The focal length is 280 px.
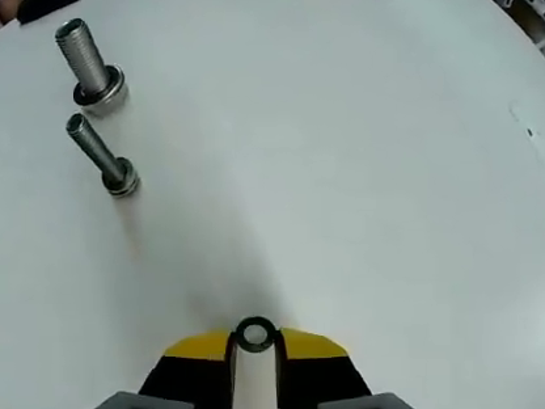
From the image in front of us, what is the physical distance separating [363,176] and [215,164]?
0.09 metres

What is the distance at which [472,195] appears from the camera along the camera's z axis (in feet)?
0.57

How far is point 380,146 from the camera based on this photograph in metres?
0.17

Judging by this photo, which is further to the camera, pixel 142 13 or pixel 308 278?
pixel 142 13

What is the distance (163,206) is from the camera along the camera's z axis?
0.14 m

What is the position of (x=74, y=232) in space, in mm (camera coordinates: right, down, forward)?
(-114, 16, 129)

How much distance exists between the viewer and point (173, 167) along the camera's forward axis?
5.91 inches

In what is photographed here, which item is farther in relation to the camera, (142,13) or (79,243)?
(142,13)

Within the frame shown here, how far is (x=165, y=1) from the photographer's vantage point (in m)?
0.21

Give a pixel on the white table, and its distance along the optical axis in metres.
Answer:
(359, 92), 0.188 metres

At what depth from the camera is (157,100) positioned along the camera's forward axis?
6.46 inches

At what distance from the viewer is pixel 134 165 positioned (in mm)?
147

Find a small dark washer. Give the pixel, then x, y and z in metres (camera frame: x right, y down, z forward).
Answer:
[256, 334], at (-0.007, 0.064, 0.125)

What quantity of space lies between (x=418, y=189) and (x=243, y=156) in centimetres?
11.7

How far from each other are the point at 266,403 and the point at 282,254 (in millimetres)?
80

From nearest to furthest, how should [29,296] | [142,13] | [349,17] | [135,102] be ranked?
[29,296] → [135,102] → [142,13] → [349,17]

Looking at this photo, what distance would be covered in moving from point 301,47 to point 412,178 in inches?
5.14

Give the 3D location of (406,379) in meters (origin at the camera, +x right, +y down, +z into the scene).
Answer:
(0.083, 0.102, 0.127)

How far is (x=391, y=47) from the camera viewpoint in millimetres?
217
